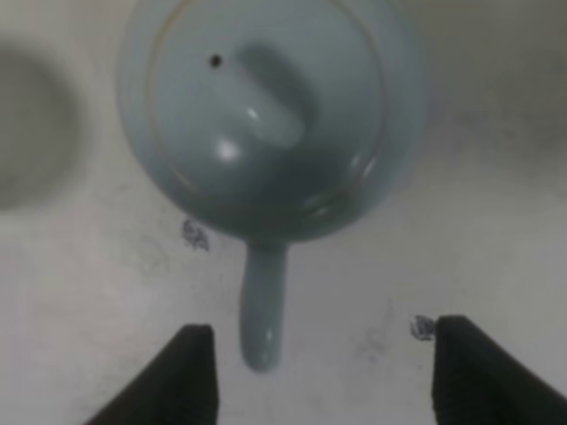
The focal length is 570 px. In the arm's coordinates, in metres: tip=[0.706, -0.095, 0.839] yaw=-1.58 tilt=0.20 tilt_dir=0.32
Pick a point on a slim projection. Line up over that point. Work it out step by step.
Slim projection: at (262, 304)
Going straight down, the gripper lands at: (315, 244)
Offset right in the image ≈ -0.019 m
Offset up in the image ≈ -0.022 m
Image right, in the arm's axes = (cos(yaw), sin(yaw)) = (cos(-1.58), sin(-1.58)) = (-0.009, -1.000)
Image up, in the arm's axes = (-sin(yaw), cos(yaw)) = (1.000, -0.009)
Move = offset right * image right + offset up * image up = -0.019 * (-0.009, -1.000) + (-0.022) * (1.000, -0.009) = (-0.022, 0.019) m
Target = tip + move = (0.706, -0.095) + (-0.022, 0.019) = (0.684, -0.076) m
Length of the move = sqrt((-0.022)^2 + 0.019^2) = 0.029 m
Lined up to begin with (within 0.02 m)? 0.029 >= 0.02, so no
